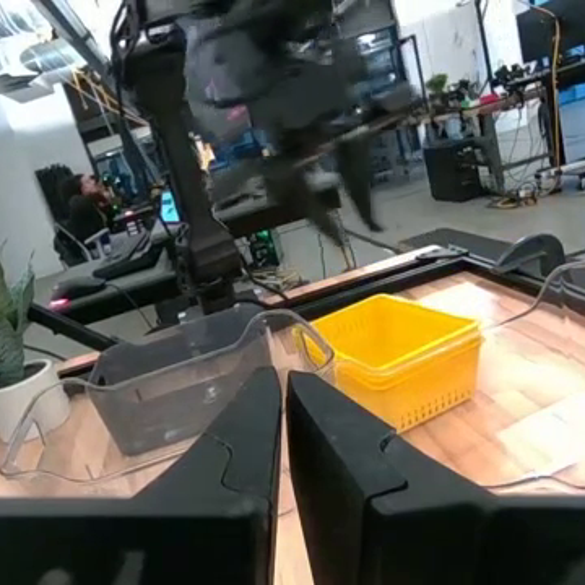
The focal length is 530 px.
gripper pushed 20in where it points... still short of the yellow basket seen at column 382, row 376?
no
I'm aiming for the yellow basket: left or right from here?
Right.
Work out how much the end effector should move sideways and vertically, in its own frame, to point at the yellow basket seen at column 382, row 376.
Right 4.2in; down 6.2in.
